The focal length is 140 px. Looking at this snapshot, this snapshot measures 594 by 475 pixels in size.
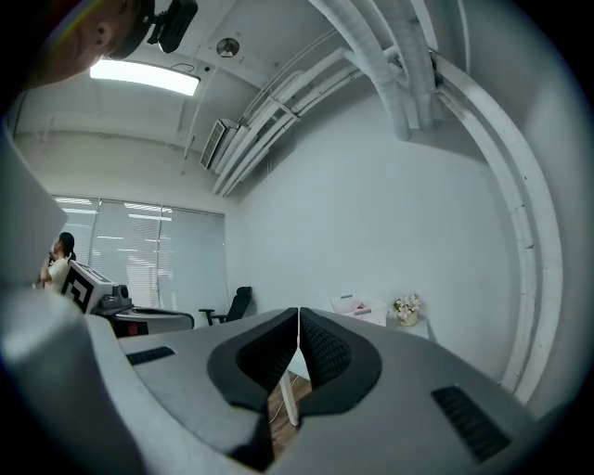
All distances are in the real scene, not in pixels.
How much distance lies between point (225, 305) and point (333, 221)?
2207mm

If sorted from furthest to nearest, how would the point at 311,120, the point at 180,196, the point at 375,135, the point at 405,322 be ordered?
the point at 180,196
the point at 311,120
the point at 375,135
the point at 405,322

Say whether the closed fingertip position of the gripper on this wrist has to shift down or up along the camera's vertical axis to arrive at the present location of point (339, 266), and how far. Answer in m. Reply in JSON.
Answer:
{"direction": "down", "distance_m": 0.185}

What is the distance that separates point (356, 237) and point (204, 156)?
2.306 meters

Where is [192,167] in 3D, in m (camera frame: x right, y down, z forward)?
(-2.024, -1.333, 2.102)

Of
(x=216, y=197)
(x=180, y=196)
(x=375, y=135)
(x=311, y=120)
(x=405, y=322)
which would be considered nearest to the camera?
(x=405, y=322)

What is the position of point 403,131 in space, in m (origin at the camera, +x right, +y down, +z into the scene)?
(0.729, -0.744, 0.694)

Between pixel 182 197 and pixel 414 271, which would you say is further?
pixel 182 197

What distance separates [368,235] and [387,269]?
27.4 centimetres

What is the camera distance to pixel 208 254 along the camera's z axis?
209.6 centimetres

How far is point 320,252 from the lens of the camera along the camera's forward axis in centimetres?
123.6

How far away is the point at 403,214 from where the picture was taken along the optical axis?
78.9 centimetres

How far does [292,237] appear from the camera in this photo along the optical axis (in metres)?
1.501

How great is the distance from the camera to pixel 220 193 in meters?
2.369

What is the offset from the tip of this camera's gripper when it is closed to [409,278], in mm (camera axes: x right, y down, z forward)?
(711, 210, 623)

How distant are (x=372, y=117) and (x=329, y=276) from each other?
1483mm

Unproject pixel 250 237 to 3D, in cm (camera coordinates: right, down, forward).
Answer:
(-80.1, 0.9, 220.5)

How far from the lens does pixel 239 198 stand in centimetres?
266.9

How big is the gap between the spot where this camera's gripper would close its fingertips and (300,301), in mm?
1387

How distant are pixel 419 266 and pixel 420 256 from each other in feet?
0.209

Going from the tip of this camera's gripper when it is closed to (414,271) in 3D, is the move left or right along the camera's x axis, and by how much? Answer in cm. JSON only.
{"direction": "right", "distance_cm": 73.1}

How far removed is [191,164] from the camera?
209.2cm

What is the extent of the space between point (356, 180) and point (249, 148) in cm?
148.0

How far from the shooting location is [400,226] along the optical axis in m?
0.800

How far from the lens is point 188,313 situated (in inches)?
64.21

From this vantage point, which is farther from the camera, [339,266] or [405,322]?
[339,266]

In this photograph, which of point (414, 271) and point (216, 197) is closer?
point (414, 271)
